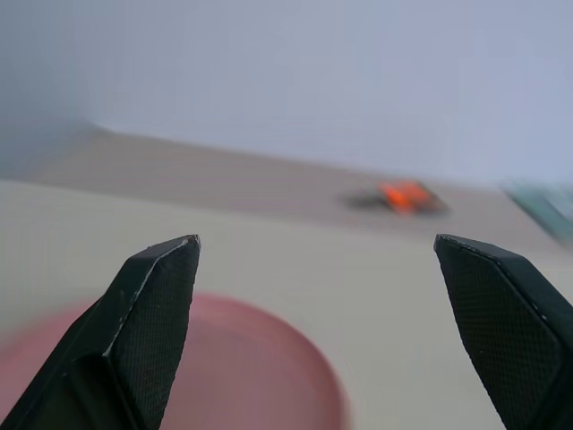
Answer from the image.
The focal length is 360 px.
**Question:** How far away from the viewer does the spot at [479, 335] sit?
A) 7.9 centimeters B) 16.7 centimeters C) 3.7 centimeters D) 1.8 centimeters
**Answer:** A

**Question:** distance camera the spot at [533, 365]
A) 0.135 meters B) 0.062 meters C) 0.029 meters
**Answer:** B

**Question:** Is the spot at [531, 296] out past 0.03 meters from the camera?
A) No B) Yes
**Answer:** B

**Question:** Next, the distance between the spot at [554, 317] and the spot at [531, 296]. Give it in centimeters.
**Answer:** 0.5 centimeters

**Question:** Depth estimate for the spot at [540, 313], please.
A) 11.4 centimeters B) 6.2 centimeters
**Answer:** B

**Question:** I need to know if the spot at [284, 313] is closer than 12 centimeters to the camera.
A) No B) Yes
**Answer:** A

